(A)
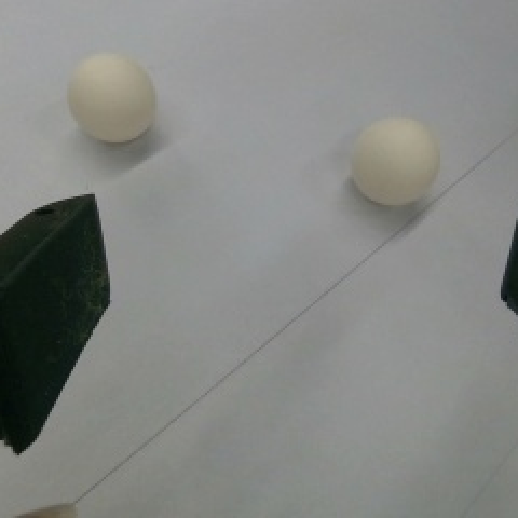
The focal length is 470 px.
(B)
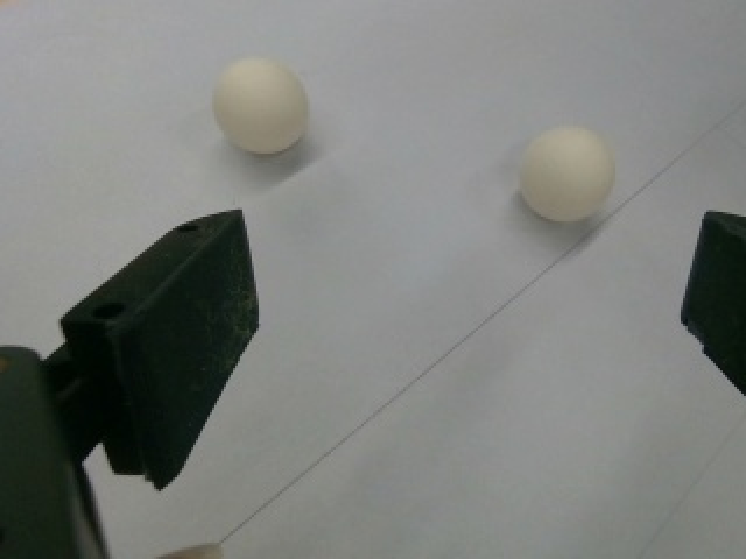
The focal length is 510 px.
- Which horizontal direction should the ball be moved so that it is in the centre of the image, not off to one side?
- Right
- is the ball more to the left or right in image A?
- Left
